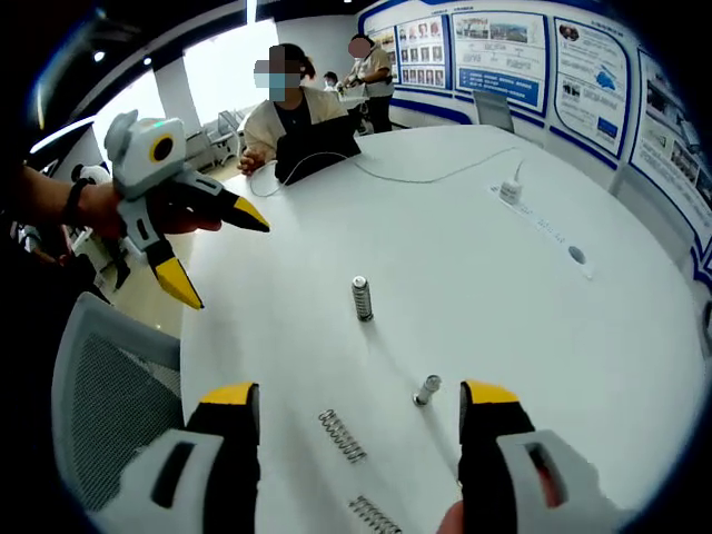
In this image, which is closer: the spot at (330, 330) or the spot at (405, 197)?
the spot at (330, 330)
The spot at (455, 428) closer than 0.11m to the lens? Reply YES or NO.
NO
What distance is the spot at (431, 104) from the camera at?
2.30m
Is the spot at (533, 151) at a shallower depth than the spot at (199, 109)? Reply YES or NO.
YES
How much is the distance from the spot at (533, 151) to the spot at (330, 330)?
0.89m
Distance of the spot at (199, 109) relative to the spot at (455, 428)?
4.72m
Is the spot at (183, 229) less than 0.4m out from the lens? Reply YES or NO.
YES
